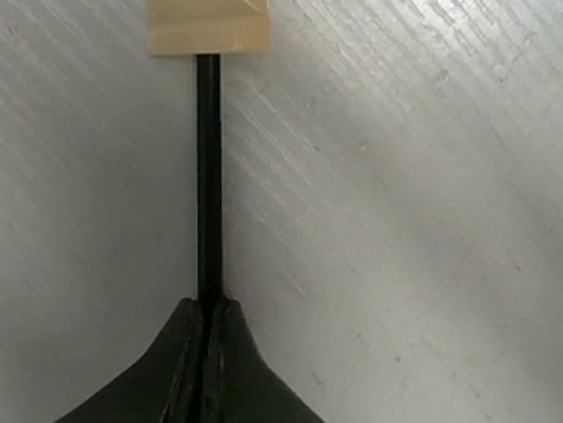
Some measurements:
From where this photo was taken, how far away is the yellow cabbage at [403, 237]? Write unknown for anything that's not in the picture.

unknown

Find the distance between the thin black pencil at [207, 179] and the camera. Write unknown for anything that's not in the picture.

About 0.138 m.

